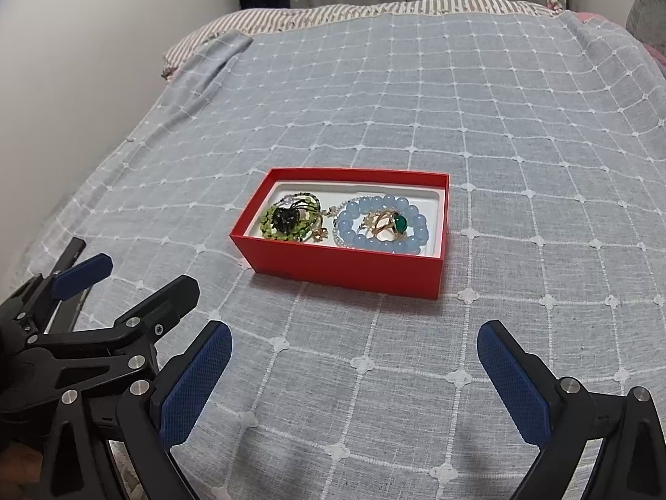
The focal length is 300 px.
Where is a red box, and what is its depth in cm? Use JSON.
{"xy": [385, 273], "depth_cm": 22.2}
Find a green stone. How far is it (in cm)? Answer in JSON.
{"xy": [401, 223], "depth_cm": 23.2}
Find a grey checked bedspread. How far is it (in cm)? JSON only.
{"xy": [353, 409], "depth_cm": 18.2}
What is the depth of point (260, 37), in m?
0.81
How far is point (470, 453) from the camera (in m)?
0.14
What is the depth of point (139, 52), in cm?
118.3
